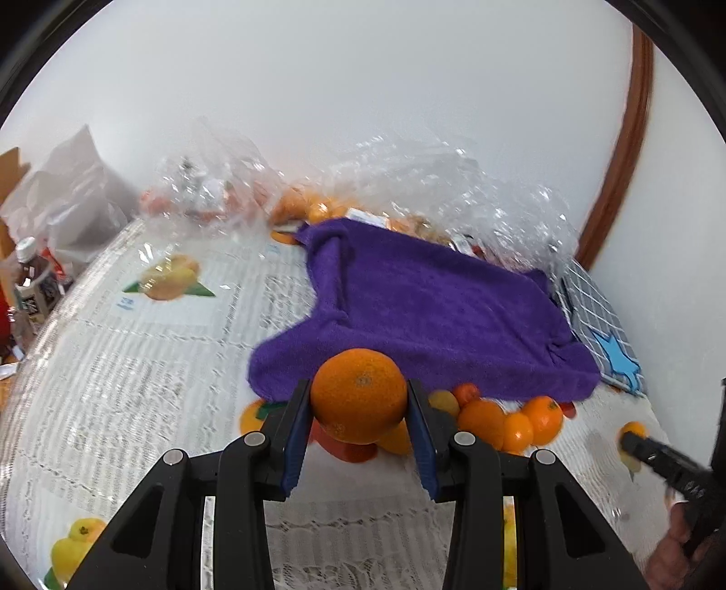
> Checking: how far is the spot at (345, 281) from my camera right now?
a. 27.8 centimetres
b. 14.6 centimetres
a. 27.8 centimetres
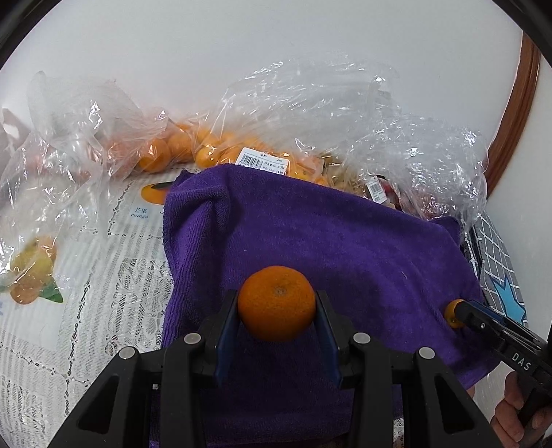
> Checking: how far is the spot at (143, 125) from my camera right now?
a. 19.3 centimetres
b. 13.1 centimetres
a. 19.3 centimetres
